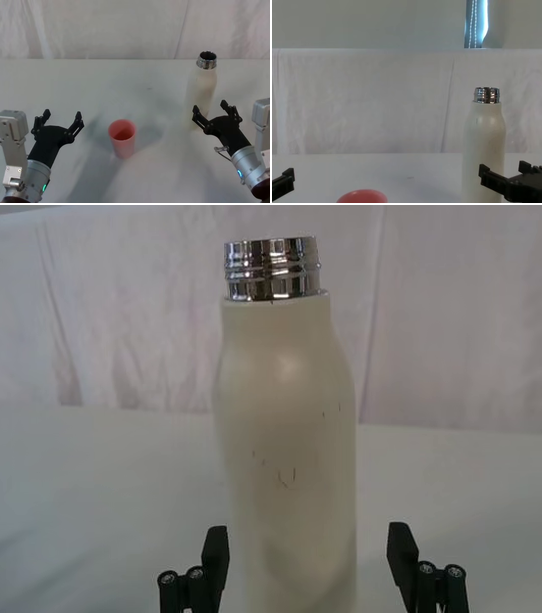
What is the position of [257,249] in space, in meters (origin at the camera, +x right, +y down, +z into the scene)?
(-0.005, -0.055, 0.138)

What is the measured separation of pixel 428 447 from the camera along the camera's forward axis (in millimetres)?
445

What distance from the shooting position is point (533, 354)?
1.532 feet

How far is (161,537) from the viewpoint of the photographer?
13.79 inches

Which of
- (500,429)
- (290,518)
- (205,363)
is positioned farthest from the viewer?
(205,363)

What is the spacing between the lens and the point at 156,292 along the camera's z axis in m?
0.618

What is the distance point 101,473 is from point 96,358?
0.310 m

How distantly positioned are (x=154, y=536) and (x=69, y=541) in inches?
2.97

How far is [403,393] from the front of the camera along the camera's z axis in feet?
1.779

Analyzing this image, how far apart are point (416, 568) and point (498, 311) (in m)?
0.422

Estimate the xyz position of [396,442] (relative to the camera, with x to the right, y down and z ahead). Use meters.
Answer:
(0.148, 0.038, 0.465)

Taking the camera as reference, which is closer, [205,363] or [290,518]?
[290,518]

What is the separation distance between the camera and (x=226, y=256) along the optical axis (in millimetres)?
146

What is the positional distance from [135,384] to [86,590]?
44.8cm

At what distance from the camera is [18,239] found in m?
0.673

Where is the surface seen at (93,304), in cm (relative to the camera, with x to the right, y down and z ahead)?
(-29.0, -17.0, 66.8)

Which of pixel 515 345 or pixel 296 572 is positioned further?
pixel 515 345

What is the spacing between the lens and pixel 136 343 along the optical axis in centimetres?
66.7

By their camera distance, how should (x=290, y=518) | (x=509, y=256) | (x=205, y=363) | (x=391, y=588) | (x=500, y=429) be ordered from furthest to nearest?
(x=205, y=363), (x=500, y=429), (x=509, y=256), (x=391, y=588), (x=290, y=518)

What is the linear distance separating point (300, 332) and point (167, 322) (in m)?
0.528

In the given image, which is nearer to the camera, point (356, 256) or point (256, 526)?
point (256, 526)

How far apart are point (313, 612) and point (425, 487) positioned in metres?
0.229

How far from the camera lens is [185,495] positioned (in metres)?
0.405
